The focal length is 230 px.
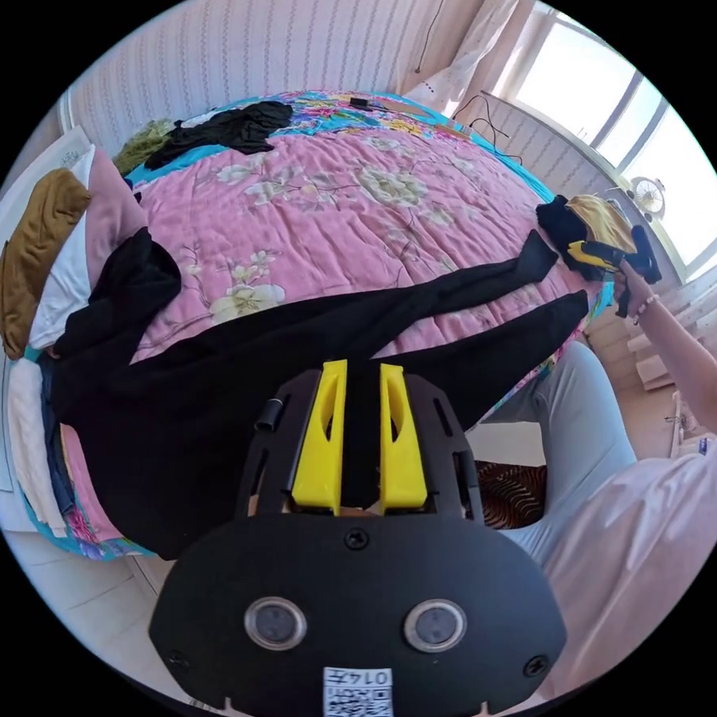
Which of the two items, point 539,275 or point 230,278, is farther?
point 539,275

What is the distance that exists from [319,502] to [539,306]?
532 mm

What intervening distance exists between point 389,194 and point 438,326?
13.90 inches

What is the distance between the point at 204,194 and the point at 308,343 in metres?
0.48

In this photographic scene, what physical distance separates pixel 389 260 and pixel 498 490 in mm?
523

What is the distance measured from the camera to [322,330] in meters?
0.28

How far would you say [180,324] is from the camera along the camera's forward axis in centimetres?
26.4

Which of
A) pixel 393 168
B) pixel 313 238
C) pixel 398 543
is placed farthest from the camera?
pixel 393 168

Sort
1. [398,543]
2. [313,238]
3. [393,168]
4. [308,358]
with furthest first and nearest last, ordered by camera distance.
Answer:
[393,168] → [313,238] → [308,358] → [398,543]

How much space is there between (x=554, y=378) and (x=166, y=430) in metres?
0.74

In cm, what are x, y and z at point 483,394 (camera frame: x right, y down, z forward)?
(19.8, 5.6, 32.3)

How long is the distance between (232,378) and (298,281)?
165mm

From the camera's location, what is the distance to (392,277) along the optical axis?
0.34 m

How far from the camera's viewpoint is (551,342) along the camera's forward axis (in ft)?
1.24

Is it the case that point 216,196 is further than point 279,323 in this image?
Yes

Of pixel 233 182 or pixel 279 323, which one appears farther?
pixel 233 182

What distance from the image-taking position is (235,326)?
270mm

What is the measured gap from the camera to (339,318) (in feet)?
0.95

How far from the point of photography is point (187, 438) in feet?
0.71

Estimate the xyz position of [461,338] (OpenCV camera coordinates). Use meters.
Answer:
(0.158, -0.032, 0.325)

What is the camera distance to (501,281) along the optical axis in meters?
0.38

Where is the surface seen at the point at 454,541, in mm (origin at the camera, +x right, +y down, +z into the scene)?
(24, 46, 43)

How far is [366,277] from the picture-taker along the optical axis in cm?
33.7
